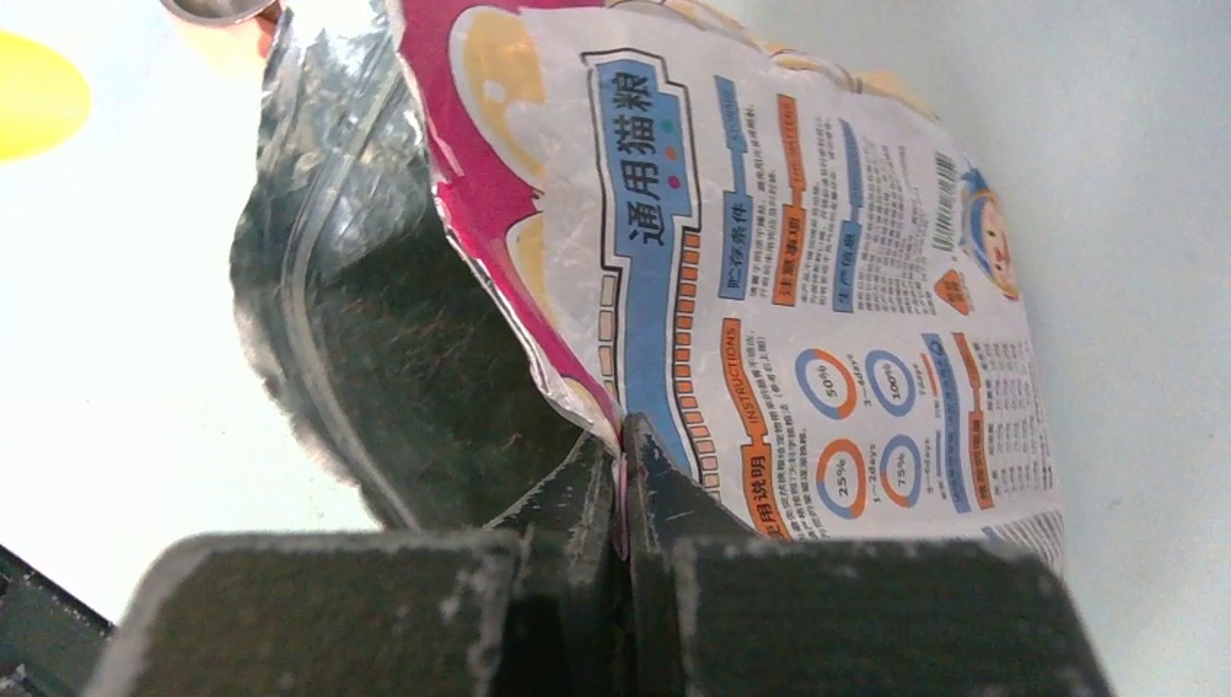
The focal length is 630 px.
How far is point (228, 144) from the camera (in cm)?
49.0
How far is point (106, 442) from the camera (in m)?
0.466
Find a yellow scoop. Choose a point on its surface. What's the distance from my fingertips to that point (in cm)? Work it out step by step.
Where the fingertips would meet: pixel (617, 425), depth: about 14.9 cm
Yellow scoop: pixel (44, 90), depth: about 22.9 cm
Forward = object depth - fingertip depth = 22.9 - 14.9 = 8.0 cm
Right of the fingertips: about -21.3 cm
Down from the fingertips: about -11.4 cm
Straight-line distance = sqrt(forward^2 + right^2 + down^2) = sqrt(8.0^2 + (-21.3)^2 + (-11.4)^2) = 25.4 cm
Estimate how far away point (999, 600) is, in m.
0.032
